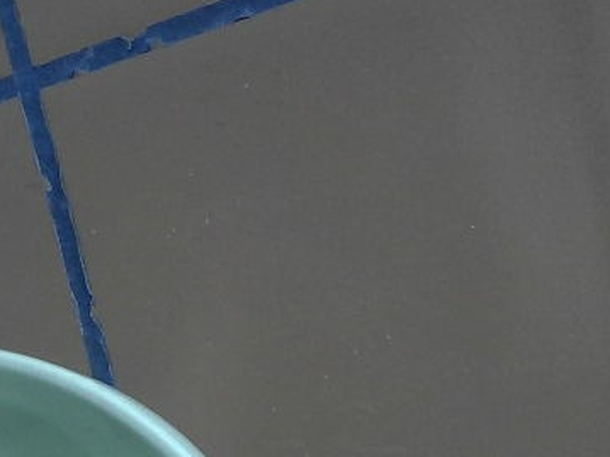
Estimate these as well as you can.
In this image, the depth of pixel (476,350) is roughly 30.3 cm.
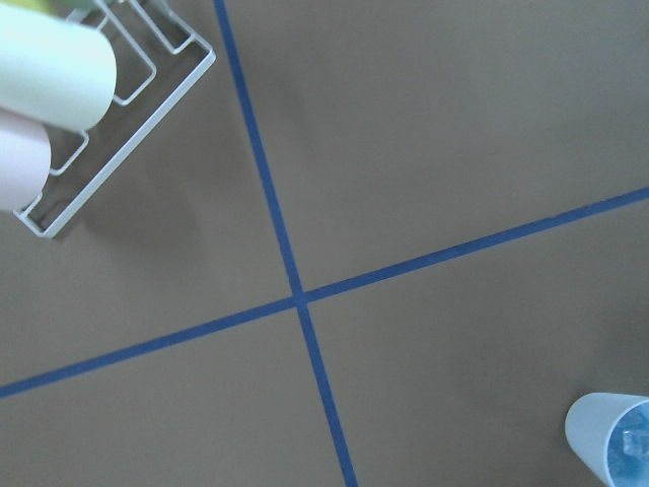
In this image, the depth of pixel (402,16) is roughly 44.6 cm.
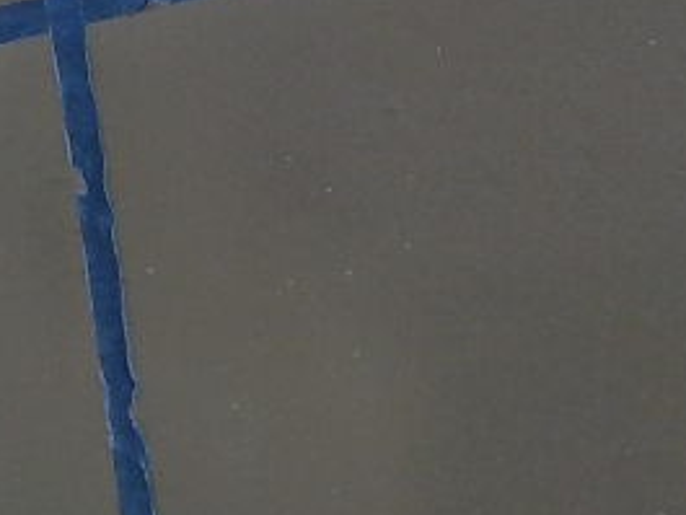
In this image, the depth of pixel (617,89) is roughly 26.7 cm.
